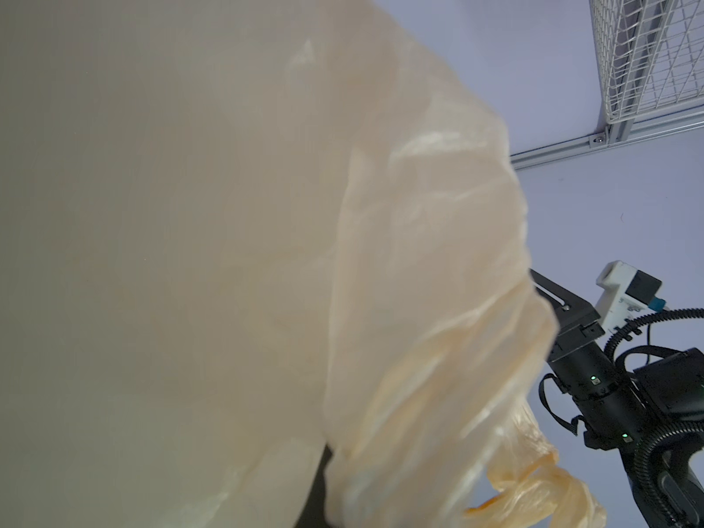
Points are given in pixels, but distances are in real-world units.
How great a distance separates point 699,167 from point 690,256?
0.159 m

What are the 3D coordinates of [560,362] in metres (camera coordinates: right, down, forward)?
(0.236, 0.104, 0.334)

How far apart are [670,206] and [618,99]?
0.256 metres

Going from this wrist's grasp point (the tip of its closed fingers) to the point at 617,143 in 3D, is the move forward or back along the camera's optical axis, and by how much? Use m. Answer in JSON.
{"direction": "forward", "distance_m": 0.518}

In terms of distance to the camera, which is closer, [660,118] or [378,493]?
[378,493]

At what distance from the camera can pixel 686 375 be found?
29.4 cm

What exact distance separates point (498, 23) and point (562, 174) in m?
0.433

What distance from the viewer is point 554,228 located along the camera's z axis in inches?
26.92

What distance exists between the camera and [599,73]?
1.426 ft

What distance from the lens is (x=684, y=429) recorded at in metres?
0.291

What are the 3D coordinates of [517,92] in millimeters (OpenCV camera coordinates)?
(289, -280, 510)

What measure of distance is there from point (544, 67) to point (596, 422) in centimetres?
46.9

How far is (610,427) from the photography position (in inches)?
12.59

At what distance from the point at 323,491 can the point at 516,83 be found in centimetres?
60.8

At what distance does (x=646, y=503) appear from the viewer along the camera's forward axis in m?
0.300

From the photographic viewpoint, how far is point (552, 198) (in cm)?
69.0

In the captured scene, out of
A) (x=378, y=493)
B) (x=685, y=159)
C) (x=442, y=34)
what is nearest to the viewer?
(x=378, y=493)

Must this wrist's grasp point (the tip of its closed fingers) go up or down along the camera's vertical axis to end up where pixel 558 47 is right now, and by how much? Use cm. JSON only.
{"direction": "up", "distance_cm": 34.1}

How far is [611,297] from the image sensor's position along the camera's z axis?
0.336m

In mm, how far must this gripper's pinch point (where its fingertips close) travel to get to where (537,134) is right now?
743

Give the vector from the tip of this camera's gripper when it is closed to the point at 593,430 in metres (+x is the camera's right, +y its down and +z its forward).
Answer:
(0.276, 0.127, 0.242)

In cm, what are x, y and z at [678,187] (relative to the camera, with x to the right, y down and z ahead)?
(63.8, -14.0, 57.1)

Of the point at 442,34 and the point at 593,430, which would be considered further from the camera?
the point at 442,34

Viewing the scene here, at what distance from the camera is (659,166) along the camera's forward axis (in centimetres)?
58.8

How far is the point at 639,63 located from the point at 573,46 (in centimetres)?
9.5

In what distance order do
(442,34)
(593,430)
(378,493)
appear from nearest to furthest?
(378,493)
(593,430)
(442,34)
